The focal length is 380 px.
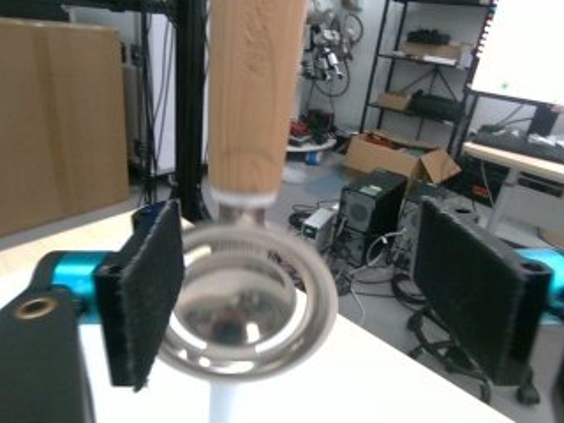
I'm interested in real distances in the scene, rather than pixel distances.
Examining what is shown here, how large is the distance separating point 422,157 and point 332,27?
1.309 metres

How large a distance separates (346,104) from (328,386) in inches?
119.44

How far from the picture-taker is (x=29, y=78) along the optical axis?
1.546m

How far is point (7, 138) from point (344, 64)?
2.359m

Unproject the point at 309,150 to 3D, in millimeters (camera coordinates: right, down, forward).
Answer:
(200, -455, 2887)

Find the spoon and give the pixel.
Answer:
(251,221)

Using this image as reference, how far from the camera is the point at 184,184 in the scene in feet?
4.588

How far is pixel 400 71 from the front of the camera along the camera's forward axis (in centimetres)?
291.0

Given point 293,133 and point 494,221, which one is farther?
point 293,133

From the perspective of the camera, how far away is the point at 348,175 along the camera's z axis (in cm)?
276.2

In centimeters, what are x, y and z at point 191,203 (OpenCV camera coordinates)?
(-34.6, -3.0, 143.8)

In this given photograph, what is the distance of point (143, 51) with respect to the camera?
5.687ft

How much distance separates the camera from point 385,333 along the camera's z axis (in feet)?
4.679

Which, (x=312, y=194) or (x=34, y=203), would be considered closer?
(x=34, y=203)

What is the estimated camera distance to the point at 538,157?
1306mm

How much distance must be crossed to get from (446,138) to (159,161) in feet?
6.396

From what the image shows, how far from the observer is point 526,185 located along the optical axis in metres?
1.736

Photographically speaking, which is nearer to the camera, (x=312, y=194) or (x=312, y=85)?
(x=312, y=194)
